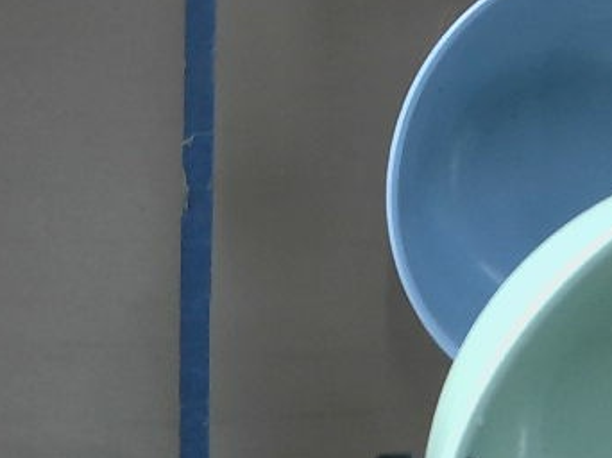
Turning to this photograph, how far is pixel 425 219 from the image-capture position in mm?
263

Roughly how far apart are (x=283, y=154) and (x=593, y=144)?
0.347 feet

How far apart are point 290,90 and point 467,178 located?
66 mm

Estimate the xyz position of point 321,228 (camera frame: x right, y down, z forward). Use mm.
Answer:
(5, 0, 284)

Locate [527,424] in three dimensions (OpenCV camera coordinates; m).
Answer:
(0.047, 0.041, 0.174)

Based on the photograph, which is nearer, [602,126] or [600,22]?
[600,22]

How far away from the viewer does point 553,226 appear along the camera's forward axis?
0.282 metres

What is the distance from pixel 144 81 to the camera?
0.272 m

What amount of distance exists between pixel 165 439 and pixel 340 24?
153 mm

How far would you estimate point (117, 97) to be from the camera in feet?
0.892

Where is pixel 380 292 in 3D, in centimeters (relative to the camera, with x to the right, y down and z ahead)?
(2.6, 2.2, 29.0)

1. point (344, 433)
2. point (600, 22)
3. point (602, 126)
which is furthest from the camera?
point (344, 433)

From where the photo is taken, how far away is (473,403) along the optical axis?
130mm

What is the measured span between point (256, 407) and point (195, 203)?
74 mm

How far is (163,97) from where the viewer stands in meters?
0.273

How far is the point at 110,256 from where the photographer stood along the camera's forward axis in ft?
0.917

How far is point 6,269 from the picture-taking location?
277 millimetres

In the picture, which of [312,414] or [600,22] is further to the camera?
[312,414]

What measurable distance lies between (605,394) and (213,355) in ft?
0.487

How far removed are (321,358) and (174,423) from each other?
5.5 cm

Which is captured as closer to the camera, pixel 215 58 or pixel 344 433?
pixel 215 58

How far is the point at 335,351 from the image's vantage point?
0.292m

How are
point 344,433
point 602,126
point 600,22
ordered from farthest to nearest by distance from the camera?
point 344,433
point 602,126
point 600,22
